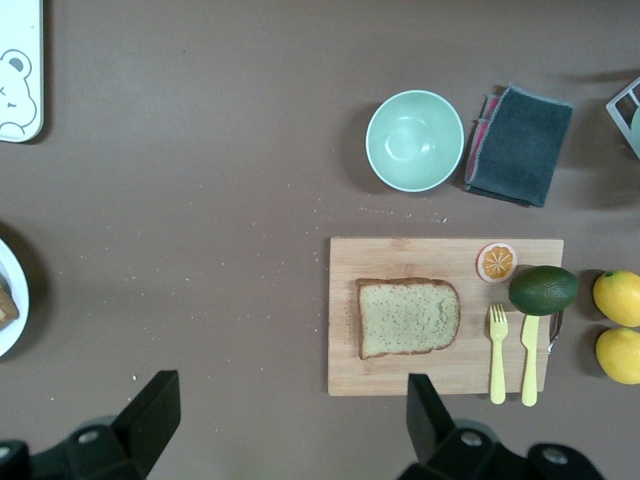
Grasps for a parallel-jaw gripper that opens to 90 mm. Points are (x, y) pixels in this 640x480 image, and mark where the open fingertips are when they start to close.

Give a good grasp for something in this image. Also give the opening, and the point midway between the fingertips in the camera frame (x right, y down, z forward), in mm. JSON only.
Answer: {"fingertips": [[521, 317], [558, 260]], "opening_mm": 90, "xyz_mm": [292, 64, 516]}

